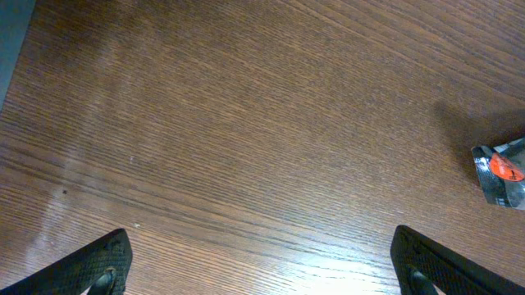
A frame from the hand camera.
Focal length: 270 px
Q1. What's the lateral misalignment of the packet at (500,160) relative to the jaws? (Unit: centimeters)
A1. 16.6 right

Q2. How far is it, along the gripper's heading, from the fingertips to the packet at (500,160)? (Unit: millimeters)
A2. 90

